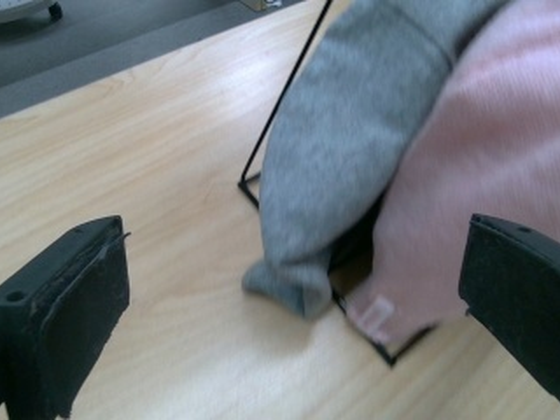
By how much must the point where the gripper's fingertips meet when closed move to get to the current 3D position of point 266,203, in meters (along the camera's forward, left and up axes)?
(0.075, 0.008, 0.011)

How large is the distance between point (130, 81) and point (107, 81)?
22mm

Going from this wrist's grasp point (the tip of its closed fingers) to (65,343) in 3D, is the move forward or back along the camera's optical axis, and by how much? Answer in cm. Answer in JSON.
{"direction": "back", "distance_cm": 5.0}

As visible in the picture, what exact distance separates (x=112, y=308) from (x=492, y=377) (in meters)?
0.220

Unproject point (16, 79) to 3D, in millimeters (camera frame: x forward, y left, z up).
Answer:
(1249, 916, 454)

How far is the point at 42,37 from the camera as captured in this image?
1.400m

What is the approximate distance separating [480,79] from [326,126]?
0.066 m

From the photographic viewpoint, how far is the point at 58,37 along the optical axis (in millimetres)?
1405

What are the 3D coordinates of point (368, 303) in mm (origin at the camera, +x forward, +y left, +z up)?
(205, -46, -50)

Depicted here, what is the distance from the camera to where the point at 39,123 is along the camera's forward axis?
0.317 meters

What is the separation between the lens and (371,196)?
0.181 metres

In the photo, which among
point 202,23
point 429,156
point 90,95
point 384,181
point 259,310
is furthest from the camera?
point 202,23

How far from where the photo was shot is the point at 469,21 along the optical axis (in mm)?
165

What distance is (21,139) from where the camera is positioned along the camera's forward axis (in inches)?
12.00

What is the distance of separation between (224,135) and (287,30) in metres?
0.179

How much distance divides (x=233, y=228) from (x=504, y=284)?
19.9 cm

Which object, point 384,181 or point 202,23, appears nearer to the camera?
point 384,181

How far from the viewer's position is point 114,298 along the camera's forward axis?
0.084m

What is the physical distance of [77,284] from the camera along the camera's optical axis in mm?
68

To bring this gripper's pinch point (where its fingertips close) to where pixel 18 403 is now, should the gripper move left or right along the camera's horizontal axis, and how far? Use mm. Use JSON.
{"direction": "left", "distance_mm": 43}

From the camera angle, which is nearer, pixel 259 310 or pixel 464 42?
pixel 464 42

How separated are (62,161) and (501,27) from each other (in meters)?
0.298

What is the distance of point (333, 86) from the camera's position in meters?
0.178

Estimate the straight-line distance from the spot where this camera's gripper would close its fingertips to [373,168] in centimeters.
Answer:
7.6

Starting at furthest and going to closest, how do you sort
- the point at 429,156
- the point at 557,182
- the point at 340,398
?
1. the point at 340,398
2. the point at 429,156
3. the point at 557,182

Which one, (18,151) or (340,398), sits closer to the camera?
(340,398)

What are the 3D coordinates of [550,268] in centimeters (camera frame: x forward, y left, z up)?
(7.3, -4.9, -1.1)
